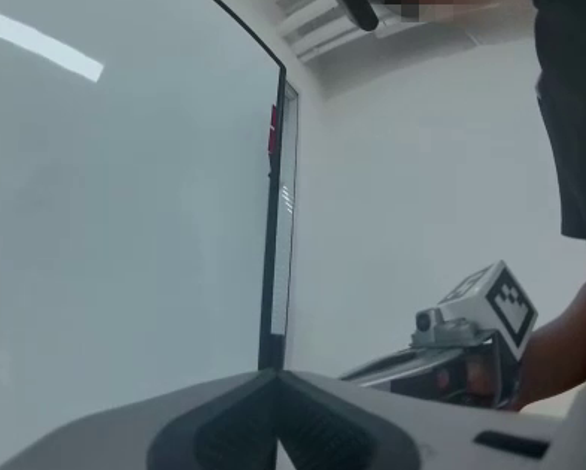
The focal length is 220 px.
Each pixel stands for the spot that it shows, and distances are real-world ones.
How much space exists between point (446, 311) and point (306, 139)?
1133mm

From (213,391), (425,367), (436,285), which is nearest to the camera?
(213,391)

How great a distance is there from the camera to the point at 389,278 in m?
0.89

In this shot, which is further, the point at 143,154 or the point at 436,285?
the point at 436,285

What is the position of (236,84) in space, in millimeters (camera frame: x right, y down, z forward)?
(-211, -596, 792)

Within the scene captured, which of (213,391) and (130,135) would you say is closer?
(213,391)

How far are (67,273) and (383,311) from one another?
1000 mm

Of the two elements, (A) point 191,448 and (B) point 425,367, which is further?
(B) point 425,367

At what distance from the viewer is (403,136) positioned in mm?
1072

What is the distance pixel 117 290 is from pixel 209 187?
372mm

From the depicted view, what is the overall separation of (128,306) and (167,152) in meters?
0.39

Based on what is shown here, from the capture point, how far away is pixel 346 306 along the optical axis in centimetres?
94.1

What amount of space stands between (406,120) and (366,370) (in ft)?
4.22

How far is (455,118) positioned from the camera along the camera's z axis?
946 mm

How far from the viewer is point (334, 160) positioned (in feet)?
4.09

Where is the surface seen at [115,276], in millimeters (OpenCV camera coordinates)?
(-366, 79, 379)

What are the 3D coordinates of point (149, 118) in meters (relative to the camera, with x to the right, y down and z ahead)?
(-0.365, -0.314, 0.496)

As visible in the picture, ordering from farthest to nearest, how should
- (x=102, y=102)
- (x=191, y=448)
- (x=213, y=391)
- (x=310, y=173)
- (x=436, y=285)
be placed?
(x=310, y=173) > (x=436, y=285) > (x=102, y=102) > (x=213, y=391) > (x=191, y=448)

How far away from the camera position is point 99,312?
0.34 m

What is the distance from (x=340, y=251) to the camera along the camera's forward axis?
104.6 centimetres

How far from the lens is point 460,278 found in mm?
750

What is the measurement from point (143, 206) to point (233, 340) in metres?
0.44

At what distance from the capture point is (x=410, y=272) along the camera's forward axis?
2.809 ft
